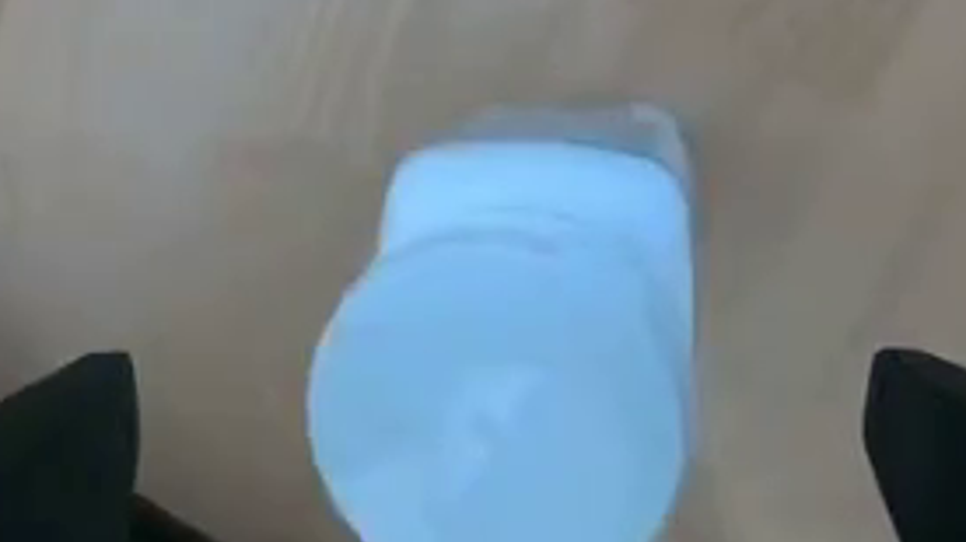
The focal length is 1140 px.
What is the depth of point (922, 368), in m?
0.099
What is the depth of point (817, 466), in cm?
18.6
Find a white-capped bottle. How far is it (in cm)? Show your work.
Pixel: (509, 382)
Endpoints: (313, 354), (694, 354)
Span in pixels = 694 − 313 = 381 px
Physical span ≈ 3.8 cm
Distance from the camera = focal length × physical span ÷ span in pixels = 1140 × 3.8 ÷ 381 = 11.4 cm
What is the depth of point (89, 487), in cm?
9.5
